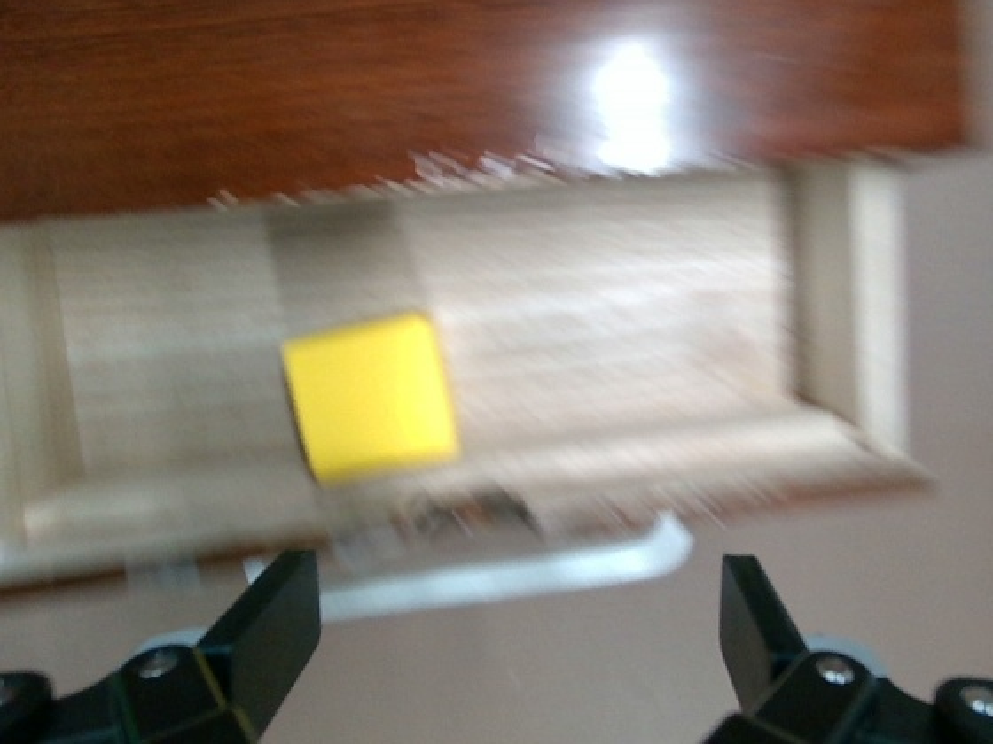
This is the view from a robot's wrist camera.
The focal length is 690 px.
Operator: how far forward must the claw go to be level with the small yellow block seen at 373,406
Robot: ~105 millimeters
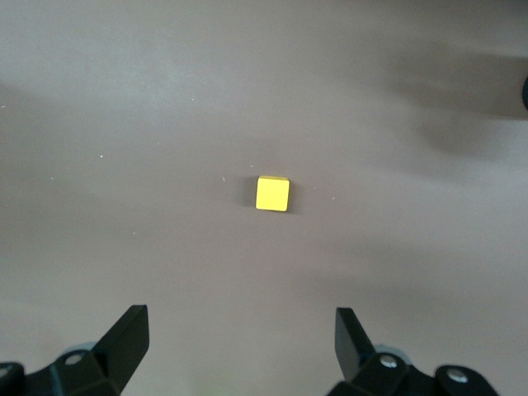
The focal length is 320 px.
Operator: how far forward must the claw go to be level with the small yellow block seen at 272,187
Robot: ~352 millimeters
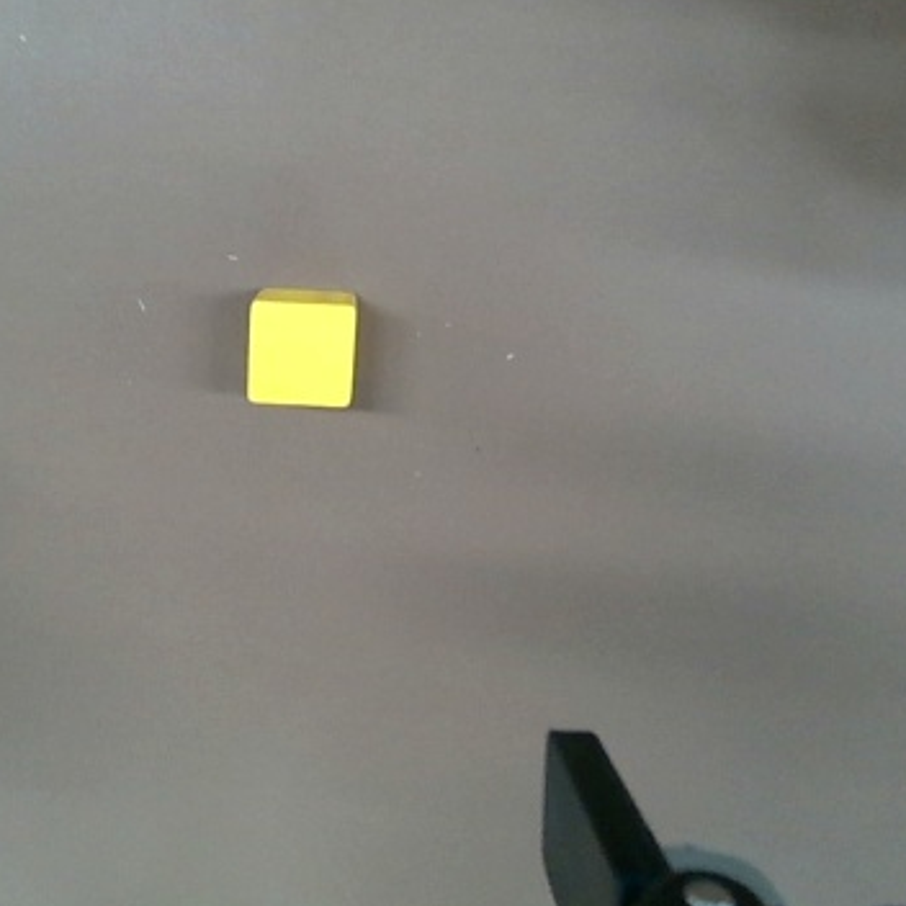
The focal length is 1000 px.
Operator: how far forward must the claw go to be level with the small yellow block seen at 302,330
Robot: ~316 millimeters
